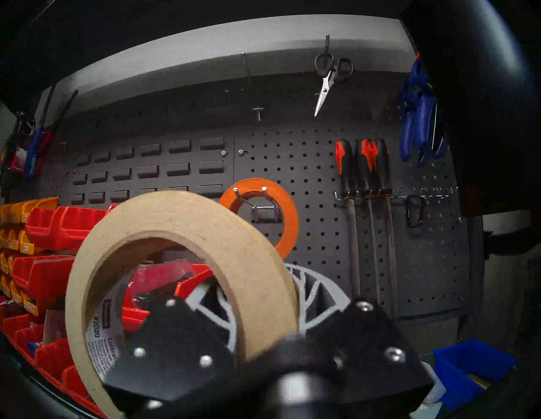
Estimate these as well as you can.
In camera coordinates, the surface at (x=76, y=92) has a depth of 42 cm.
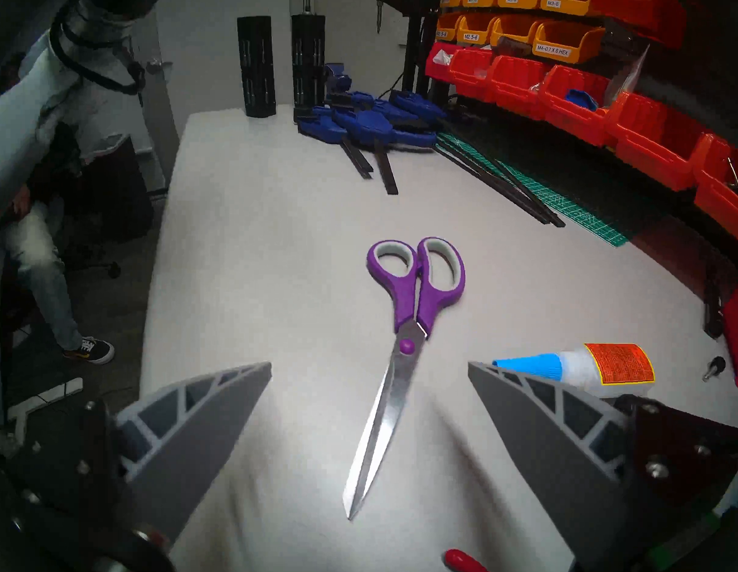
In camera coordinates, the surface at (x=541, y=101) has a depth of 34 cm.
